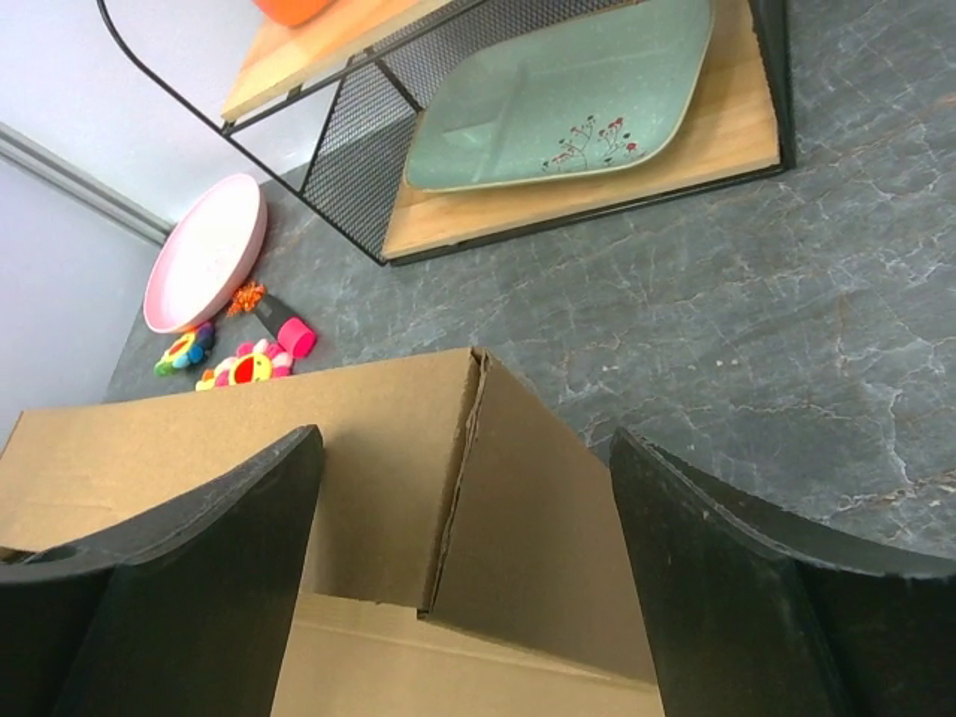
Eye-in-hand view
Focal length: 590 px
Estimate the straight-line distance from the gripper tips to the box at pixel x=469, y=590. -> I estimate 1.5 in.
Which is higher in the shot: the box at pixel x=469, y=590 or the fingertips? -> In the shot, the fingertips appear higher than the box at pixel x=469, y=590.
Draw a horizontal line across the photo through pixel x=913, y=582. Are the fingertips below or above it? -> In the photo, the fingertips are above pixel x=913, y=582.
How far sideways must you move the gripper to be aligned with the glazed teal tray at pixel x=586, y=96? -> About 3.1 in to the right.
